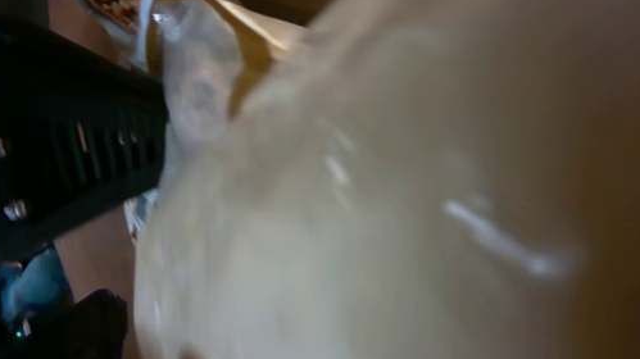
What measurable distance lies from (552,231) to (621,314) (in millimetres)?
16

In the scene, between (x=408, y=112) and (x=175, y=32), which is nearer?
(x=408, y=112)

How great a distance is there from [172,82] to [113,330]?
8.5cm

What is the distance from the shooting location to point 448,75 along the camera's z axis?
0.285 ft

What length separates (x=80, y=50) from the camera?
12.5 centimetres

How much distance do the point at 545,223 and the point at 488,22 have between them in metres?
0.04

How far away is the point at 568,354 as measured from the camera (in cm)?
7.9

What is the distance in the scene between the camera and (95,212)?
13.3cm

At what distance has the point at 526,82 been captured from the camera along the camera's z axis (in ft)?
0.25

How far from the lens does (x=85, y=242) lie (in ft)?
1.28

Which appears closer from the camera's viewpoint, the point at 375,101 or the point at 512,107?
the point at 512,107

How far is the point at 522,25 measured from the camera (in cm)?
7.6

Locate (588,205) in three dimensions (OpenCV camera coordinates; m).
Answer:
(0.045, 0.004, 0.074)

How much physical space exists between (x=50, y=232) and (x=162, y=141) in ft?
0.15

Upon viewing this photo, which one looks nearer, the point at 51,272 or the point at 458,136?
the point at 458,136

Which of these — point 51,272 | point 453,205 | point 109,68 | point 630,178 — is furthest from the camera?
point 51,272

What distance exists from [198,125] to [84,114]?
0.114 ft

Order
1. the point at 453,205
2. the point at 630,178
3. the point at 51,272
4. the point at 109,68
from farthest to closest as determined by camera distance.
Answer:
the point at 51,272
the point at 109,68
the point at 453,205
the point at 630,178

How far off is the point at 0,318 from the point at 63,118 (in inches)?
75.43

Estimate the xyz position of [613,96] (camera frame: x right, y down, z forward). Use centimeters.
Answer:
(4.7, -1.3, 6.9)

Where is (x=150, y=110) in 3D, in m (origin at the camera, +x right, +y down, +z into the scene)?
(-0.055, -0.022, 0.130)

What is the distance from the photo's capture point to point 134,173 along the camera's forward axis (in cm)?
13.5

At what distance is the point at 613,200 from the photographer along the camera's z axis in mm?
71
